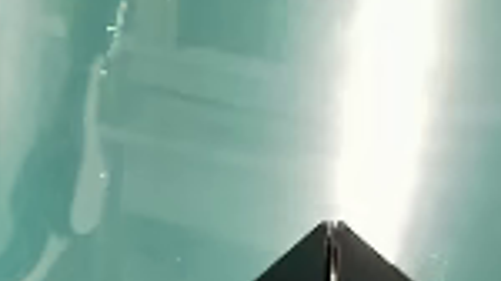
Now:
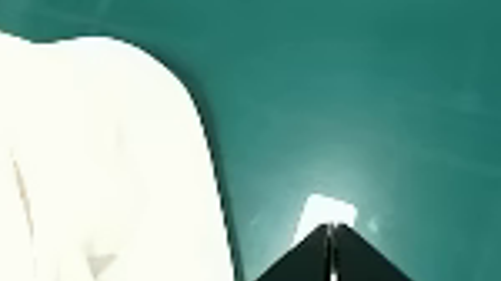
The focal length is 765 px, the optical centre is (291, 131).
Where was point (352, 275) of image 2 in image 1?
on the gripper
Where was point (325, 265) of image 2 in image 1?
on the gripper
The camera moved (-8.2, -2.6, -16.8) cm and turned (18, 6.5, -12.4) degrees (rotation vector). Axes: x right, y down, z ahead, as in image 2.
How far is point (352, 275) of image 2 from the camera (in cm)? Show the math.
In image 1: it moves with the camera, so can't triangulate
Estimated depth ≈ 13.5 cm
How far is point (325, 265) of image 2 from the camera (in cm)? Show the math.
In image 1: it moves with the camera, so can't triangulate
Estimated depth ≈ 14.1 cm
